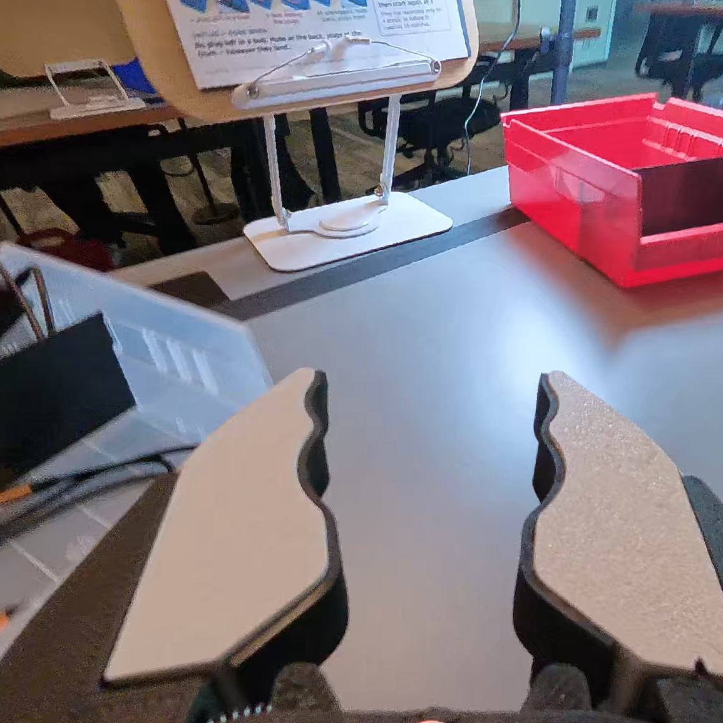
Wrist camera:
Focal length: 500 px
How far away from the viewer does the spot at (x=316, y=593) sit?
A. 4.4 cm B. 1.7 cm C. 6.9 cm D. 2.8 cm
C
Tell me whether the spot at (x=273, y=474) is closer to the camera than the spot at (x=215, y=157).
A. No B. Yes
B
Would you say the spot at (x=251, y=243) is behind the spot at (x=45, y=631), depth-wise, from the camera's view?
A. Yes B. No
A
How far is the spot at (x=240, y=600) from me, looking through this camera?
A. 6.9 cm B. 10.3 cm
A
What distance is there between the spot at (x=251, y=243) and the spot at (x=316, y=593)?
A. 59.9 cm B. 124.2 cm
A
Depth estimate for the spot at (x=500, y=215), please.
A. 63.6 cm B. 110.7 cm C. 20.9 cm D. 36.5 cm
A
